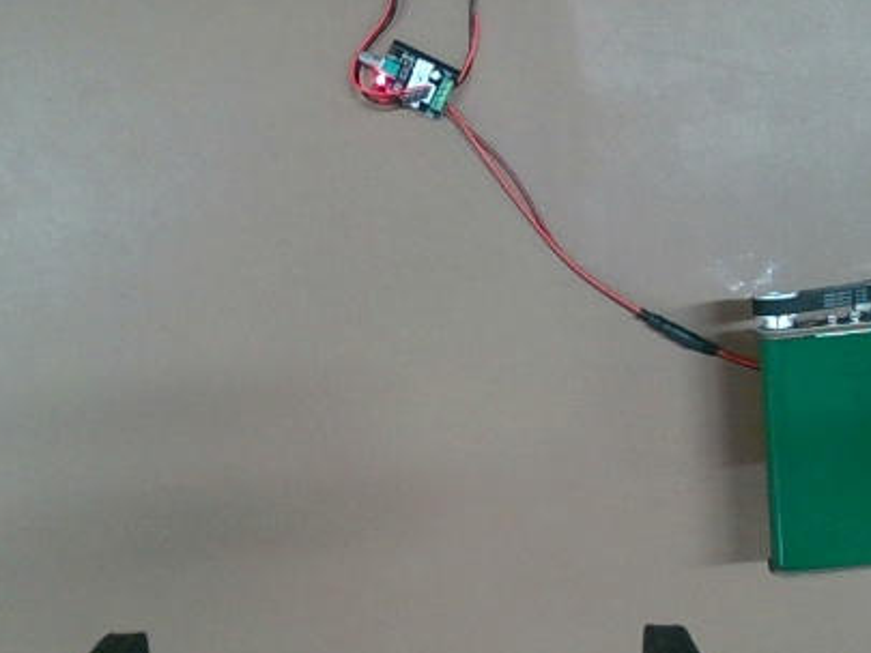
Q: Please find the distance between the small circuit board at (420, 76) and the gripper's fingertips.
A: 44.4 centimetres
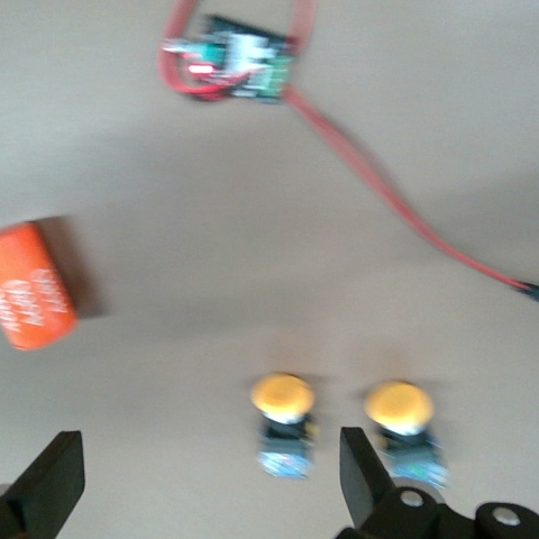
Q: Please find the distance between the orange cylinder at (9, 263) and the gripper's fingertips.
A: 20.0 centimetres
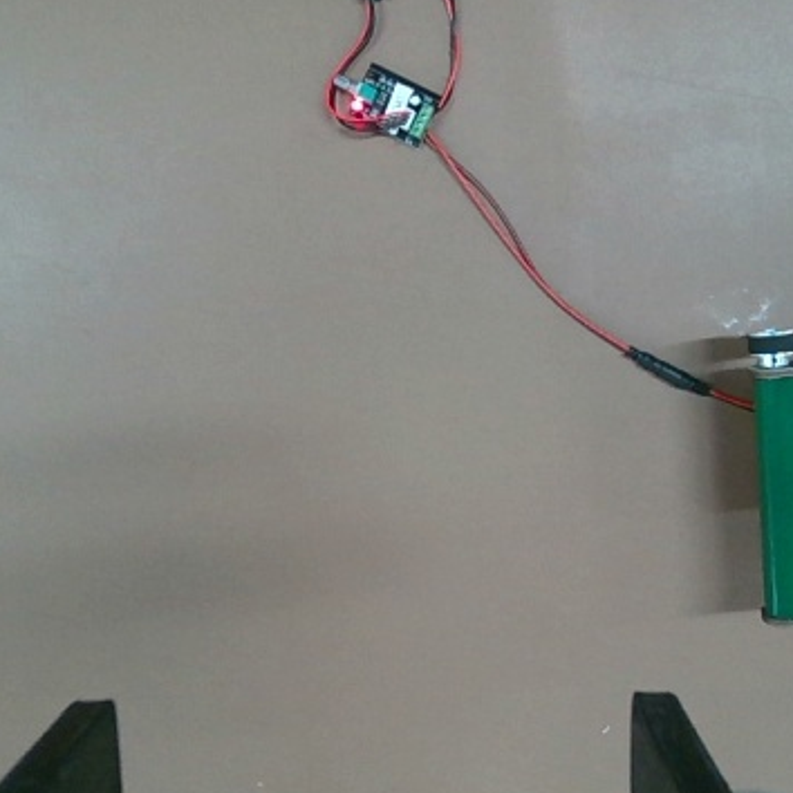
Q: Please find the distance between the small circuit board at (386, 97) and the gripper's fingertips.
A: 44.6 centimetres
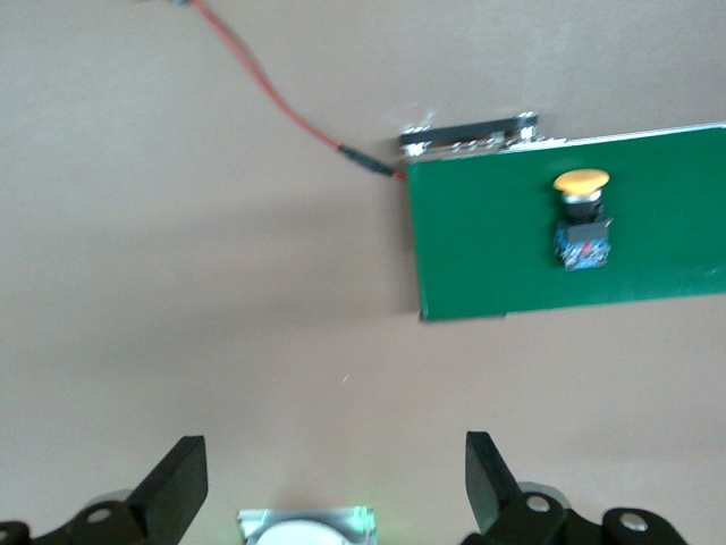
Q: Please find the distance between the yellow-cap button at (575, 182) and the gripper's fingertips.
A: 30.5 centimetres
